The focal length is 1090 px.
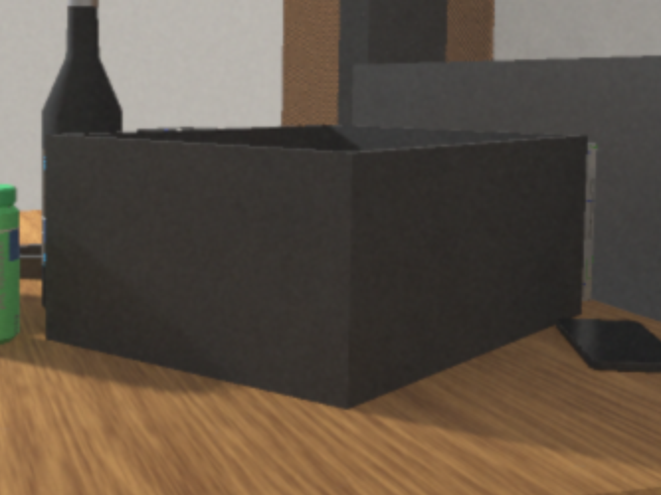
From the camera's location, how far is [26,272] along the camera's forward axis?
1161 millimetres

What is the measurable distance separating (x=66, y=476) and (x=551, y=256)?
0.531 m

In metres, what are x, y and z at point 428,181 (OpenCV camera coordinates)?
(0.071, -0.048, 0.793)

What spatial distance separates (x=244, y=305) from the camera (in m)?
0.773

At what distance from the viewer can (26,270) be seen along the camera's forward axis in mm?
1161

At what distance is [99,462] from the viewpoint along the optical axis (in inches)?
24.39

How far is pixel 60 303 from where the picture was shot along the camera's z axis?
0.885 meters

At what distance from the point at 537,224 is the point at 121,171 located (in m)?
0.364

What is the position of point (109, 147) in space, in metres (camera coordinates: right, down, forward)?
(-0.171, -0.077, 0.834)

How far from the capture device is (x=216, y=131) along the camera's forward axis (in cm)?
103.5

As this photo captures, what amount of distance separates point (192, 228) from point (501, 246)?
0.264 meters

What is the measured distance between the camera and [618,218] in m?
1.249

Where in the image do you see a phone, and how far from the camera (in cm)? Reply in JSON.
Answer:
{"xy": [620, 347], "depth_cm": 89.4}

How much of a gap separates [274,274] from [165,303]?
10.8 cm

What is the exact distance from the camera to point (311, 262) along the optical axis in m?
0.735
